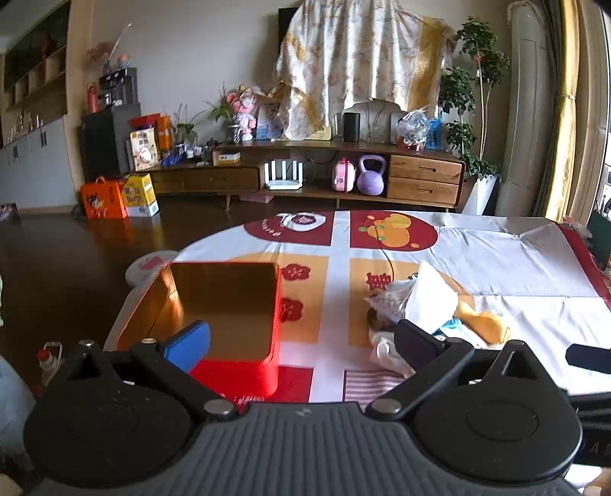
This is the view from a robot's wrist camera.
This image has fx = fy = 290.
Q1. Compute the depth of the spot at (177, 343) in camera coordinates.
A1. Estimated at 10.3 centimeters.

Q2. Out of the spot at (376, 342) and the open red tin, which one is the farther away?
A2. The open red tin is the more distant one.

